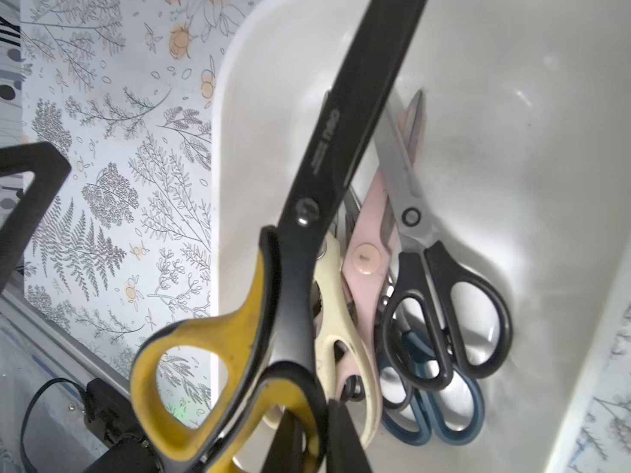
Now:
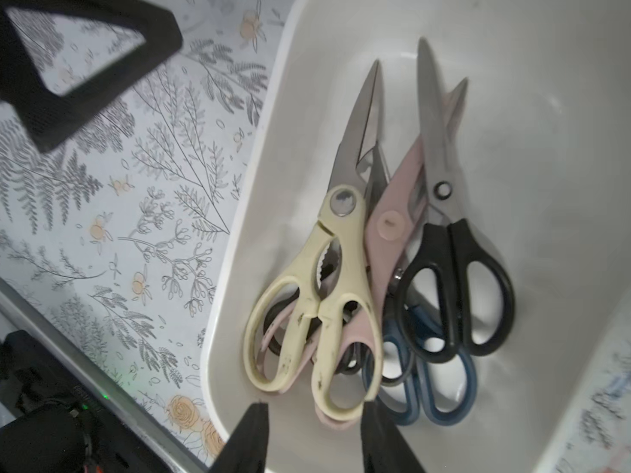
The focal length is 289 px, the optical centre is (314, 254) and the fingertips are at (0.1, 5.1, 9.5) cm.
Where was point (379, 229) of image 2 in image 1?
[355, 264]
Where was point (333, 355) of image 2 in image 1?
[330, 391]
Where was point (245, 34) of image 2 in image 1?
[206, 94]
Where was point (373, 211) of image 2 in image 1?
[348, 246]
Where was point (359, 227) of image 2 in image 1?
[334, 267]
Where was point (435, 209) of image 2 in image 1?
[406, 237]
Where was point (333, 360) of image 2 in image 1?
[331, 395]
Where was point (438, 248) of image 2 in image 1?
[415, 276]
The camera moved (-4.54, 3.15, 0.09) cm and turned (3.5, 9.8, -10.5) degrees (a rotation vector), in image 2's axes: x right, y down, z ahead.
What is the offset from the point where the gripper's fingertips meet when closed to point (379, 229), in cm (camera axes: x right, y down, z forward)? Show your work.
Match in image 1: (355, 264)
Lens distortion: small
Corrected for the turn = (355, 264) rotated by (-3.5, -9.8, 10.5) degrees = (302, 284)
Parallax in x = 302 − 379 = -77 px
Pixels from centre = 302 − 314 = -12 px
Depth = (focal length × move right − pixels from centre × move ahead) ÷ parallax = (289 × (-4.54) − (-12) × 0.09) ÷ (-77) = (-1312.06 − (-1.08)) ÷ (-77) = -1310.98 ÷ (-77) = 17.0 cm
Right of the camera ≈ 3.8 cm
Down from the camera ≈ -1.3 cm
Offset = (right, down, depth) − fingertips = (3.8, -1.3, 17.0) − (0.1, 5.1, 9.5) = (3.7, -6.4, 7.5) cm
If I closed now, would that point be between the fingertips? no
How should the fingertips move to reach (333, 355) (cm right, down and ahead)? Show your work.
Match in image 1: (330, 391)
Lens distortion: small
Corrected for the turn = (330, 391) rotated by (-3.5, -9.8, 10.5) degrees = (252, 411)
Parallax in x = 252 − 333 = -81 px
Pixels from centre = 252 − 314 = -62 px
Depth = (focal length × move right − pixels from centre × move ahead) ÷ parallax = (289 × (-4.54) − (-62) × 0.09) ÷ (-81) = (-1312.06 − (-5.58)) ÷ (-81) = -1306.48 ÷ (-81) = 16.1 cm
Right of the camera ≈ 1.1 cm
Down from the camera ≈ 5.2 cm
Offset = (right, down, depth) − fingertips = (1.1, 5.2, 16.1) − (0.1, 5.1, 9.5) = (1.0, 0.1, 6.6) cm
If I closed now, would that point be between the fingertips? no
